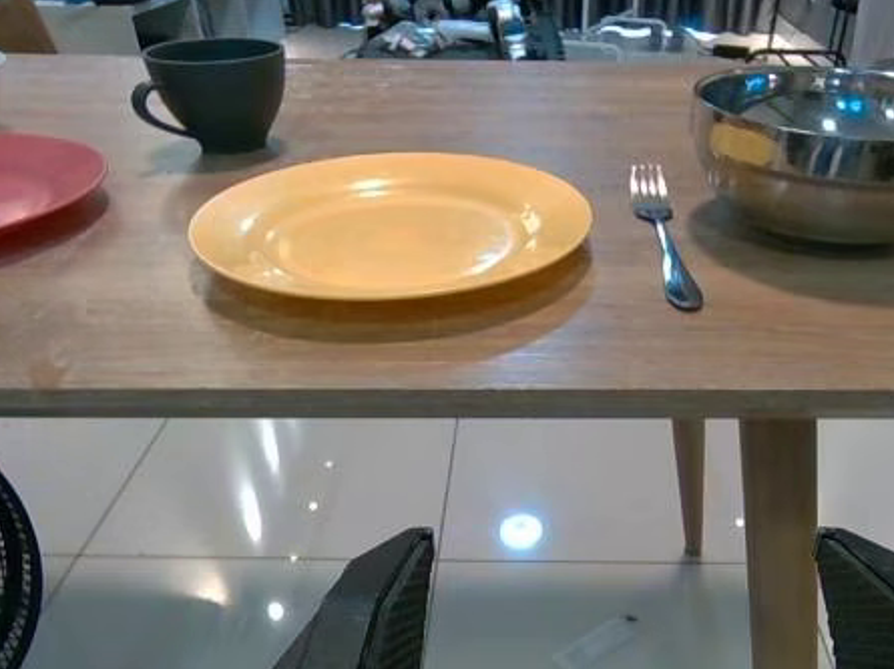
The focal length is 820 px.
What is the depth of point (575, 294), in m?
0.385
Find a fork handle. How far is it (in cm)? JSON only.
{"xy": [682, 288], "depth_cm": 38.3}
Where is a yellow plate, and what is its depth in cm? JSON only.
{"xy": [400, 224], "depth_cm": 45.0}
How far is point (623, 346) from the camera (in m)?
0.347
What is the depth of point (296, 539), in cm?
125.0
